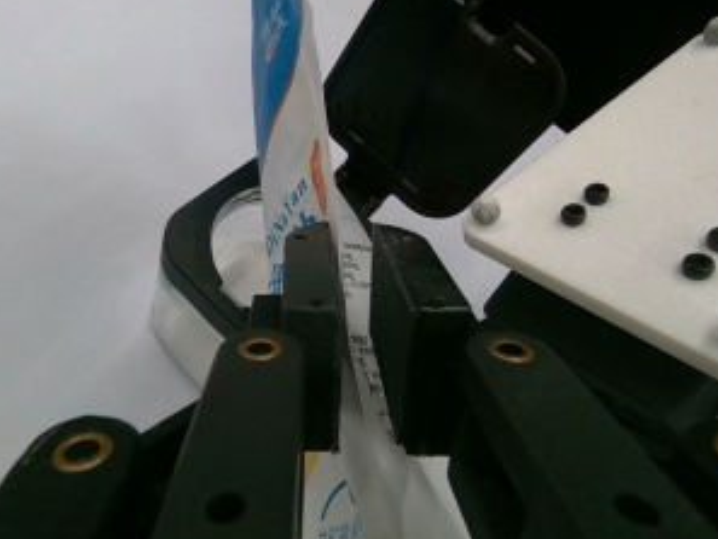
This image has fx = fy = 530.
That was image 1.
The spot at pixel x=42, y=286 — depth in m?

Somewhere near 0.225 metres.

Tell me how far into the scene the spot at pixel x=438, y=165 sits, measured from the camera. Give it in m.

That's 0.200 metres.

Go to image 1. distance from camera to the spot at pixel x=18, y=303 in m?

Somewhere near 0.218 metres.

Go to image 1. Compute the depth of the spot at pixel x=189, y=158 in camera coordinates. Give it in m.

It's roughly 0.289 metres from the lens.

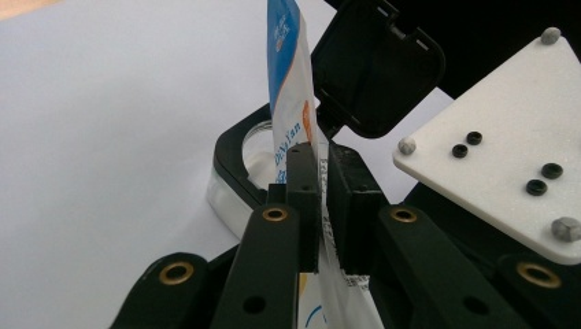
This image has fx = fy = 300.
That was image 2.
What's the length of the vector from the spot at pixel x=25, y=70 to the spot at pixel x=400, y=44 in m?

Roughly 0.297 metres in a straight line.

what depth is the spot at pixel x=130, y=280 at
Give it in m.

I'd estimate 0.203 metres.

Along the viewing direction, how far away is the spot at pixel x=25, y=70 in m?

Around 0.249 metres.

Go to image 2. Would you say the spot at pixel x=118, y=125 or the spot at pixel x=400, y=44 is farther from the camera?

That would be the spot at pixel x=118, y=125.

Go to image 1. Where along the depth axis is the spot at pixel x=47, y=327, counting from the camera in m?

0.218 metres or so.

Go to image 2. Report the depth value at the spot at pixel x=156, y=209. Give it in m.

The camera is 0.230 metres from the spot at pixel x=156, y=209.

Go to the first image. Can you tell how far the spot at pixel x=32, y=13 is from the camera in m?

Somewhere near 0.291 metres.

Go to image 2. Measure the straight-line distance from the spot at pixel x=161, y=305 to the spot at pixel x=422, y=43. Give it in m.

It comes to 0.172 metres.

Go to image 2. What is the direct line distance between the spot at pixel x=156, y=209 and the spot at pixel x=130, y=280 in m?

0.053 metres or so.

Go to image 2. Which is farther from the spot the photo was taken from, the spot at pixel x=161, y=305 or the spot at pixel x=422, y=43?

The spot at pixel x=422, y=43 sits farther back.

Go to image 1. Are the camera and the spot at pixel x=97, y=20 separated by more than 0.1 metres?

Yes.

